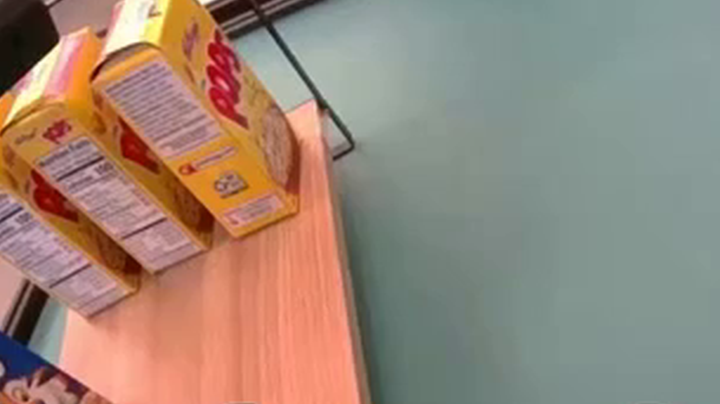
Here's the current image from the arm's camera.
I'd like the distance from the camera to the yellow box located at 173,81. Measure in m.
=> I'd say 0.358m.
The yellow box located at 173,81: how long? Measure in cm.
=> It's about 13.2cm long.
